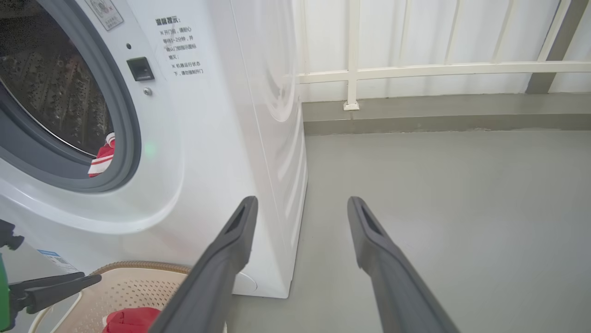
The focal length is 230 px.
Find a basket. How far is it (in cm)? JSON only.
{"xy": [138, 285], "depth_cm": 47.2}
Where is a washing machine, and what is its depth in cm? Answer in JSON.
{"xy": [167, 73], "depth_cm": 20.9}
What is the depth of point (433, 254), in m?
0.540
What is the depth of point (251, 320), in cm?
47.0
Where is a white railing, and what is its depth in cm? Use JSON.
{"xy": [353, 74], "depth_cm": 104.5}
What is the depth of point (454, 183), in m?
0.722
